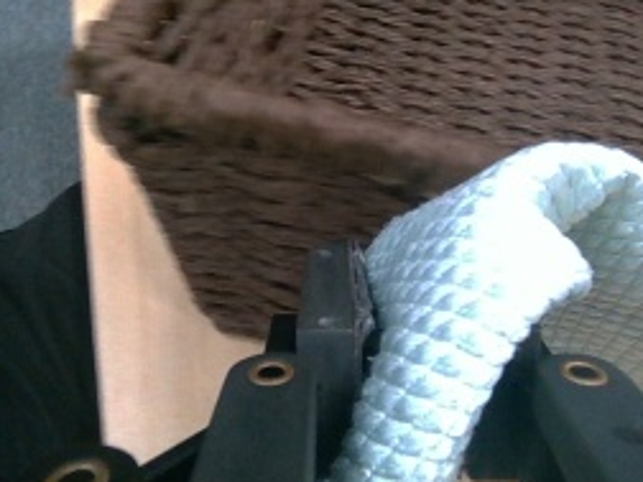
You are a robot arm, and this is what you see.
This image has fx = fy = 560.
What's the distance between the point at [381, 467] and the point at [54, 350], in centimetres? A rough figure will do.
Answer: roughly 26 cm
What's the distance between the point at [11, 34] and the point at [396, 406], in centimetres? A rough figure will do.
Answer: roughly 137 cm
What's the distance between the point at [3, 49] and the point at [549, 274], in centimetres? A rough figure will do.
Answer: roughly 134 cm
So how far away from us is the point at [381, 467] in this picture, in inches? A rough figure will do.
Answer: 3 in from the camera.
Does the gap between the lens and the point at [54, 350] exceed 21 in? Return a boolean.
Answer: False
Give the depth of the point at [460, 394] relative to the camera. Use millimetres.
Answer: About 69 mm.
